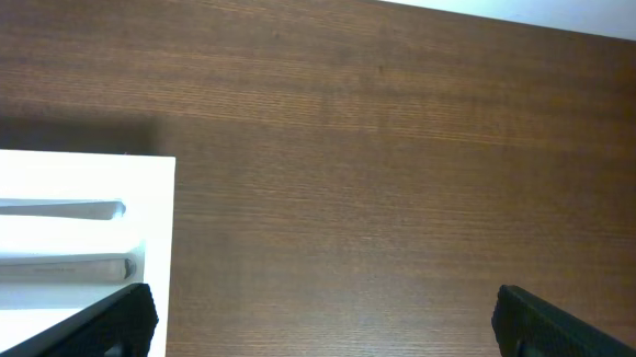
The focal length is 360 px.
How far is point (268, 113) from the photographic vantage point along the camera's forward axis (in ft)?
1.14

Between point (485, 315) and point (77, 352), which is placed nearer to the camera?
point (77, 352)

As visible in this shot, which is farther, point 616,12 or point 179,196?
point 616,12

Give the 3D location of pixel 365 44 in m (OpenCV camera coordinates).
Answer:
(0.051, -0.142, 0.372)

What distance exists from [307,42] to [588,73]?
33.4 centimetres

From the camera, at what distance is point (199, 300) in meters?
0.32

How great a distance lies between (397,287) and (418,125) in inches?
6.52

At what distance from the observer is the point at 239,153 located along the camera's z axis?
33.8 cm

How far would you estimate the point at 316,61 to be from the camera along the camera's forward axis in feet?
1.19

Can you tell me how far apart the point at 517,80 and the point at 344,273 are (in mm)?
288

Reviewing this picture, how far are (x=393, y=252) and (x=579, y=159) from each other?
245 millimetres

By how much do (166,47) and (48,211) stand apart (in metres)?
0.18

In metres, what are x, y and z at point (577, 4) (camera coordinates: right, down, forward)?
(0.276, -0.185, 0.369)

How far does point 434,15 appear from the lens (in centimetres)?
38.9

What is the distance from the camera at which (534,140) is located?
1.277ft

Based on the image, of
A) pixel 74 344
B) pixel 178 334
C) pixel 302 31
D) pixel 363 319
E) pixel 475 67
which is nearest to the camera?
pixel 74 344

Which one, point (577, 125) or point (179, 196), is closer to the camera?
point (179, 196)

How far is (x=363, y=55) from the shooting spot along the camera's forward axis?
37.0 cm

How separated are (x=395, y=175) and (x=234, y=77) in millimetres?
187

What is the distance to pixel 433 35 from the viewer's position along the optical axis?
0.39m

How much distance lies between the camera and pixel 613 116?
40.9 centimetres

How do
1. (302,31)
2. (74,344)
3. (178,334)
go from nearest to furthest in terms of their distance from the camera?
(74,344)
(178,334)
(302,31)

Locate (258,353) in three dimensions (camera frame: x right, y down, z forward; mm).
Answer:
(-53, 156, 319)
